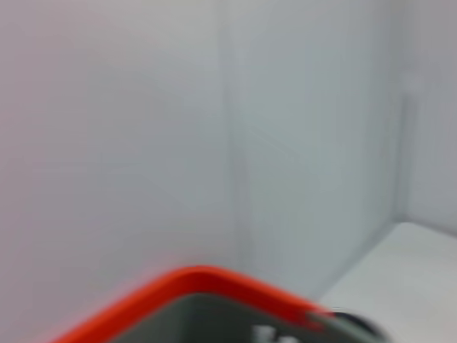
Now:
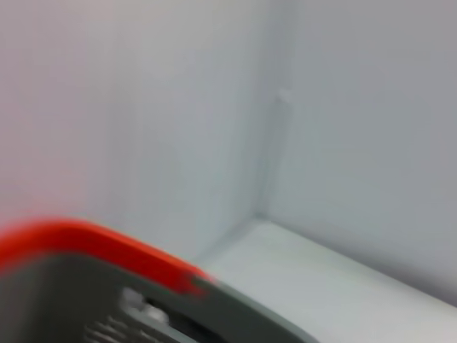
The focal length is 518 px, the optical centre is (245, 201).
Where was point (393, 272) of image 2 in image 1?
out of view
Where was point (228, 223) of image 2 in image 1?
[370, 226]
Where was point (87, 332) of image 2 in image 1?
out of view
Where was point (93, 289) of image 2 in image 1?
[228, 325]
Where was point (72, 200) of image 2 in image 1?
[204, 241]
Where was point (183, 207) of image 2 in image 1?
[317, 221]
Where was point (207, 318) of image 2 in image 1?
out of view
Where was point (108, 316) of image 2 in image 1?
out of view
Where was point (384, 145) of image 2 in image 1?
out of view
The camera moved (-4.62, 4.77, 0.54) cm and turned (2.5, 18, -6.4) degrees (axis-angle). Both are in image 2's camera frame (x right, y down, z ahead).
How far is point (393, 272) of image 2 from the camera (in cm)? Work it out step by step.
In image 1: out of view, so can't triangulate
Depth by eye ≈ 83.5 cm
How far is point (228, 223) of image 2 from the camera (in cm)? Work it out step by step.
In image 1: (370, 226)
Lens distortion: small
With the camera's turn undone = (370, 226) rotated by (-2.5, -18, 6.4) degrees = (201, 252)
Parallax in y = 252 - 223 = 29 px
Pixels from centre = 252 - 201 = 51 px
Depth = (focal length · move down - pixels from centre · move ahead) / parallax = (518 · 4.77 - 51 · 0.54) / 29 = (2470.86 - 27.54) / 29 = 2443.32 / 29 = 84.3 cm
